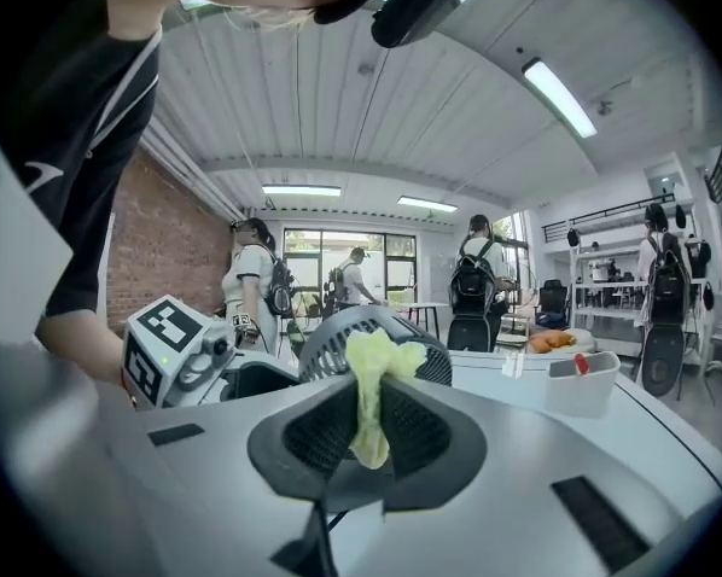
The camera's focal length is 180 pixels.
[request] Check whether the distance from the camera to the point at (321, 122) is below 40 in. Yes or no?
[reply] no
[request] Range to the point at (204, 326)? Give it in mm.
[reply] around 160 mm
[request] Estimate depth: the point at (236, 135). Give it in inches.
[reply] around 64.6 in
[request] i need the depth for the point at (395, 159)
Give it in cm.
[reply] around 229.0 cm
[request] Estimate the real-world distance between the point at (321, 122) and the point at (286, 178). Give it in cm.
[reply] around 134.0 cm
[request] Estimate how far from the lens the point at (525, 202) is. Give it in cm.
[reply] around 264.6 cm
